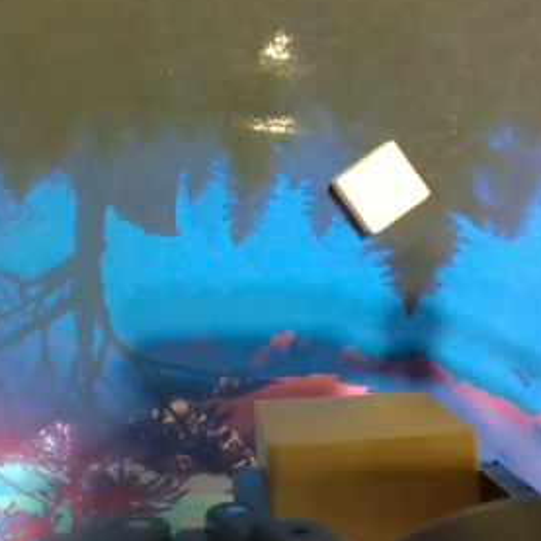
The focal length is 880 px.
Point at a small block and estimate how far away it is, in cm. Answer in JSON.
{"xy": [383, 190], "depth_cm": 39.0}
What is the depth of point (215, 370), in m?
0.428
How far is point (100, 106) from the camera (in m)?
0.417
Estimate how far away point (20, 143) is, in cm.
41.9
